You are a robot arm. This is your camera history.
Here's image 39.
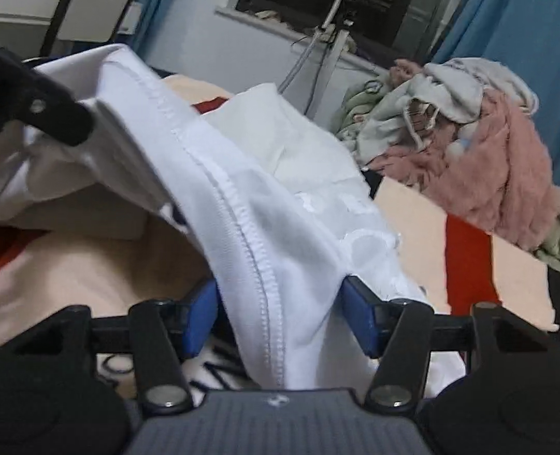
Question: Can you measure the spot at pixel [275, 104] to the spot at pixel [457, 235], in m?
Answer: 0.317 m

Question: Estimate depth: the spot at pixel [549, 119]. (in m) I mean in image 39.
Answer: 1.325 m

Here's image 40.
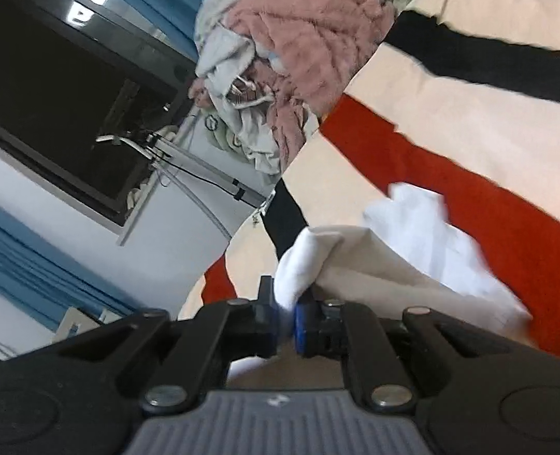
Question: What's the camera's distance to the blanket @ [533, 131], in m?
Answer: 0.305 m

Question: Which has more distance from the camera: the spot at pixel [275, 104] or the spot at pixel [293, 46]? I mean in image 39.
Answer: the spot at pixel [293, 46]

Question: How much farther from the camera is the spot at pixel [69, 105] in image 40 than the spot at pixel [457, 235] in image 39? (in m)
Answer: 1.165 m

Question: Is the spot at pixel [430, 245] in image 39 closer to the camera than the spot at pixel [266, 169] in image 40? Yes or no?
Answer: yes

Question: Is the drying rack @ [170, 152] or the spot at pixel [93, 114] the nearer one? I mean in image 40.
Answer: the drying rack @ [170, 152]

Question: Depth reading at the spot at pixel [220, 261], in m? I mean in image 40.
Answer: 0.793 m

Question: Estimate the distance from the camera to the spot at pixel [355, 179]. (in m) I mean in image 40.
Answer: 0.536 m

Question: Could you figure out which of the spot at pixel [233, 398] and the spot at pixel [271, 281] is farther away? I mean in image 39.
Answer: the spot at pixel [271, 281]

